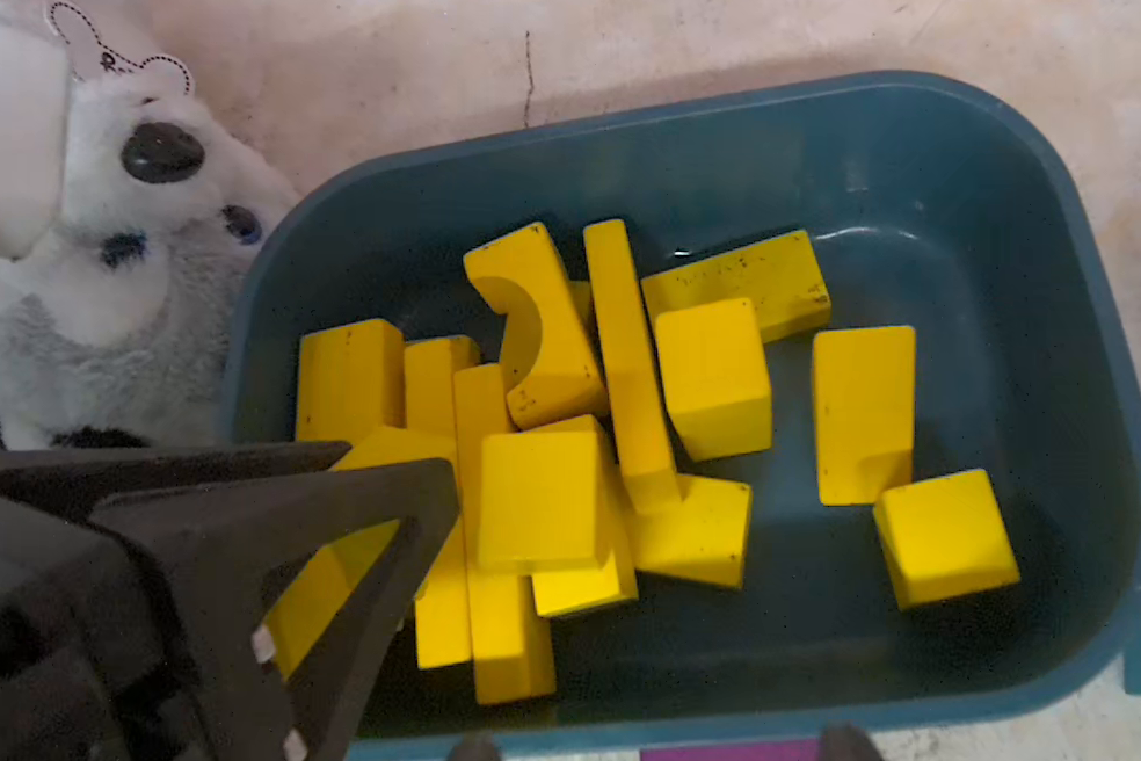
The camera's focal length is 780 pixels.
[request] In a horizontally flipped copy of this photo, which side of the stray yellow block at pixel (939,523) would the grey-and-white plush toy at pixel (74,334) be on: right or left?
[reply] right
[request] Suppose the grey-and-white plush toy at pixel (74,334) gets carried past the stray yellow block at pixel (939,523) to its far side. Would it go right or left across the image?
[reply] right
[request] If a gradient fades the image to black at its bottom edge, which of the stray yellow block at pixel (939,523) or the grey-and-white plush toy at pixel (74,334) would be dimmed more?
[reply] the stray yellow block
